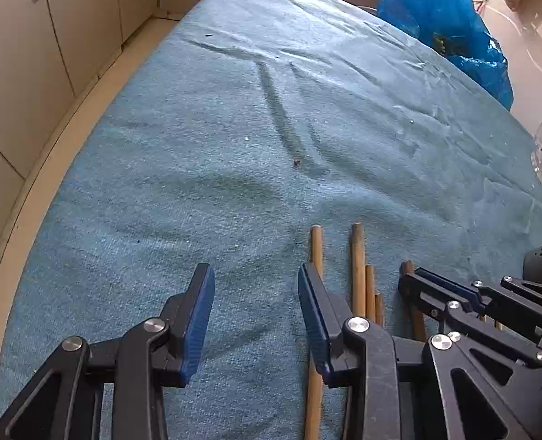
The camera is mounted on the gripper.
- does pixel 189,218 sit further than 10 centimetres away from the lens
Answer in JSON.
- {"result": true}
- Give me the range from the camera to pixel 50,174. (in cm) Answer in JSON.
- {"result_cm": 77.7}
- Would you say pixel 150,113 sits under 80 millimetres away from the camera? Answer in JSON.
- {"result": false}
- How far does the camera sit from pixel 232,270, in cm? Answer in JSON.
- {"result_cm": 14.8}
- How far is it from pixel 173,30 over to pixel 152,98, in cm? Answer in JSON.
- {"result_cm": 8.9}
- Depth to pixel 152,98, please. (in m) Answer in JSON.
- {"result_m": 0.168}
